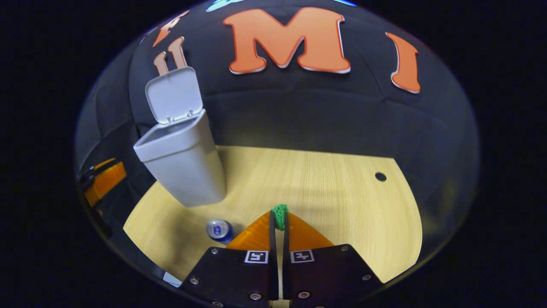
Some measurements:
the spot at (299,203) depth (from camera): 0.423 metres.
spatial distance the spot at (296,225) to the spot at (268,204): 0.348 metres.
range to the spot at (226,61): 0.310 metres.
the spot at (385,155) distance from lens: 0.490 metres.
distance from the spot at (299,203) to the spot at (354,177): 0.252 metres.
